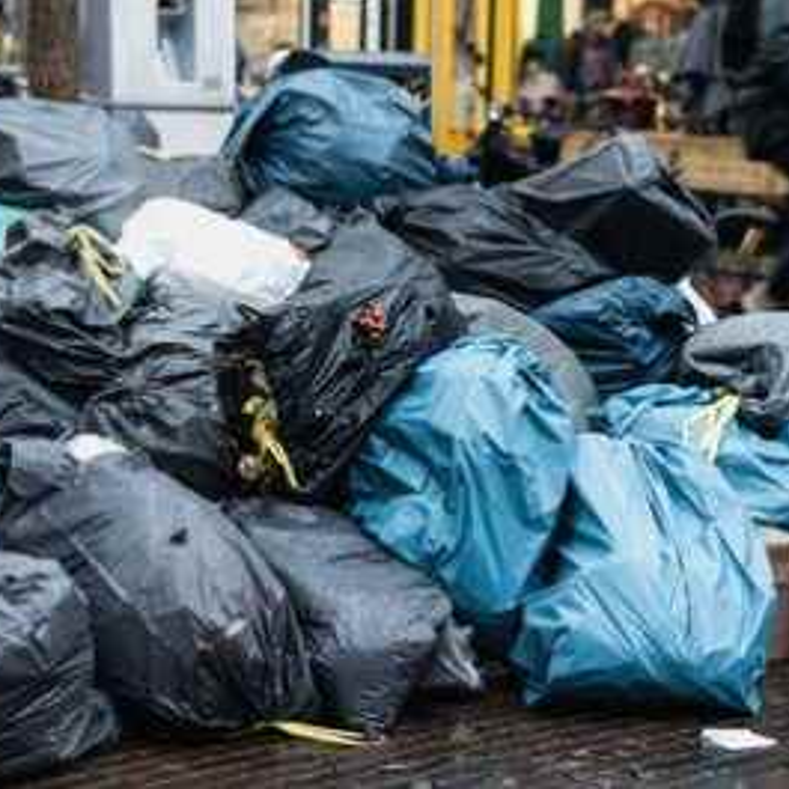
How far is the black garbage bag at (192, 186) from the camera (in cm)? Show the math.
Edge pixels: (144, 183), (245, 198)
Real size ≈ 30.5 cm
Size in pixels = sqrt((245 - 144)^2 + (198 - 183)^2) = 102 px
Focal length ≈ 2020 px
Depth = focal length * real size / size in pixels = 2020 * 30.5 / 102 = 604.0 cm
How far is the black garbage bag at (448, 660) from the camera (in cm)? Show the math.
Edge pixels: (453, 619), (453, 693)
Real size ≈ 15.8 cm
Size in pixels = 693 - 619 = 74 px
Depth = focal length * real size / size in pixels = 2020 * 15.8 / 74 = 431.3 cm
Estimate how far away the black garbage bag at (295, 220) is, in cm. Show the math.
Edge pixels: (253, 197), (331, 237)
Real size ≈ 25.2 cm
Size in pixels = sqrt((331 - 253)^2 + (237 - 197)^2) = 88 px
Depth = focal length * real size / size in pixels = 2020 * 25.2 / 88 = 578.5 cm
